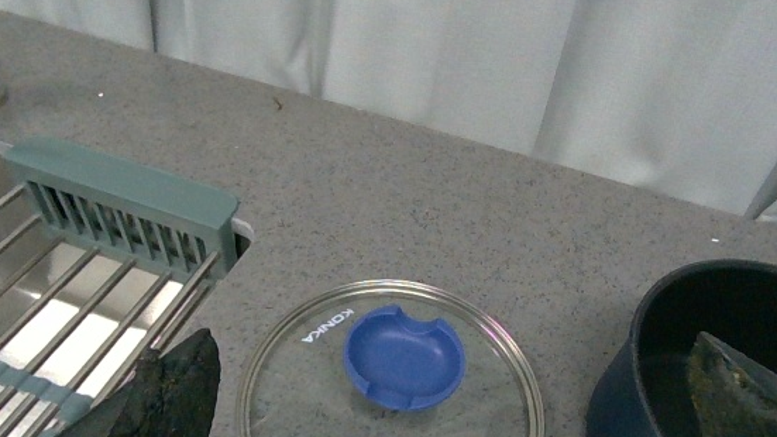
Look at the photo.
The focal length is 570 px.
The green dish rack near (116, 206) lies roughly 15.8 inches from the fingertips.
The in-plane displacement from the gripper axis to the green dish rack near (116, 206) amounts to 8.9 inches left and 4.7 inches down.
